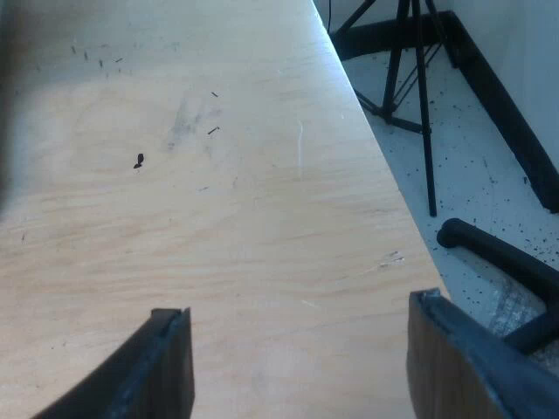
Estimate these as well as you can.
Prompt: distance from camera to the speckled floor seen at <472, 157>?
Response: 4.7 ft, roughly.

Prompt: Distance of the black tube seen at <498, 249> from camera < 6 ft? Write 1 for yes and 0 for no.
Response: 1

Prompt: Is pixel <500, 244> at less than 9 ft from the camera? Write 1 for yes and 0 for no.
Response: 1

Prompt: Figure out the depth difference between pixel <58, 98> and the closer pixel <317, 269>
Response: I'd say 0.3 ft.

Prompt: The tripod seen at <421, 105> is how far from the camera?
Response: Estimated at 4.5 ft.

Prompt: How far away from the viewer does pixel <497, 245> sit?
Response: Somewhere near 4.0 ft.

